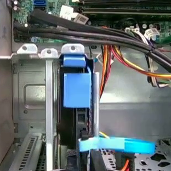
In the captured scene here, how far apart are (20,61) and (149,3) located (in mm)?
198

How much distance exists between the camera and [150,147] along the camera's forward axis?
0.17 meters

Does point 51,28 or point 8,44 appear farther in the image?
point 8,44

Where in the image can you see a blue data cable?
(115, 145)

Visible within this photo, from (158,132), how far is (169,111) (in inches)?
1.48

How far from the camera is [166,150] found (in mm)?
314

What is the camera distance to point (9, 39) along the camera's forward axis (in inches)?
10.94

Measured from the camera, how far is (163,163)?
0.919 ft

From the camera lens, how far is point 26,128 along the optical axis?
1.049 feet

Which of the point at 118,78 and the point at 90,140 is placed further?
the point at 118,78

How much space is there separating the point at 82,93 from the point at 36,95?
0.17 meters

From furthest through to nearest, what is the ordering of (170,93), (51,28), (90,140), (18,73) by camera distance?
(170,93) > (18,73) > (51,28) > (90,140)

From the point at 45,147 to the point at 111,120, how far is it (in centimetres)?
10.7

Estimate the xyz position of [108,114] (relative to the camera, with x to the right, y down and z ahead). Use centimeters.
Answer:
(3.4, 4.3, 33.2)

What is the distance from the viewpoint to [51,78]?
16.7 centimetres

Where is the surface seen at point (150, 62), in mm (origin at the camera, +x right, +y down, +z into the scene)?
(78, -28, 264)

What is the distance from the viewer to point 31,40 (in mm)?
292

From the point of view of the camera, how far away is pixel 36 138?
0.30 metres

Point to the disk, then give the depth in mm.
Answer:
[77,104], 166 mm
